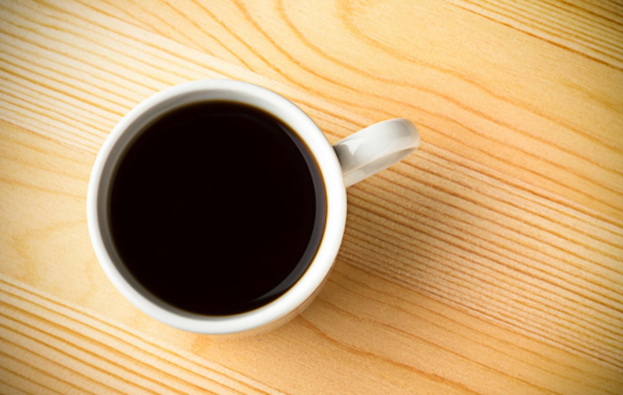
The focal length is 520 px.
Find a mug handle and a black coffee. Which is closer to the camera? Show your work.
Mug handle: pixel (375, 148), depth ≈ 16.2 cm
Black coffee: pixel (217, 208), depth ≈ 18.5 cm
Compare the depths: 16.2 < 18.5
Closer: mug handle
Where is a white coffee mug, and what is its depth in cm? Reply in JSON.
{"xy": [330, 166], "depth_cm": 16.3}
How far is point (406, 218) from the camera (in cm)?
21.1
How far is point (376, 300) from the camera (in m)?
0.208
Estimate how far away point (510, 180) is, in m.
0.213
